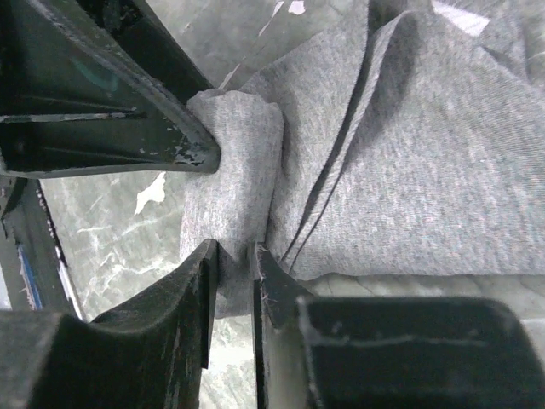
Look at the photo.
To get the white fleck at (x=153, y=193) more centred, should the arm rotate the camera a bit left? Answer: Yes.
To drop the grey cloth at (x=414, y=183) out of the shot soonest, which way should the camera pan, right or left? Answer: Left.
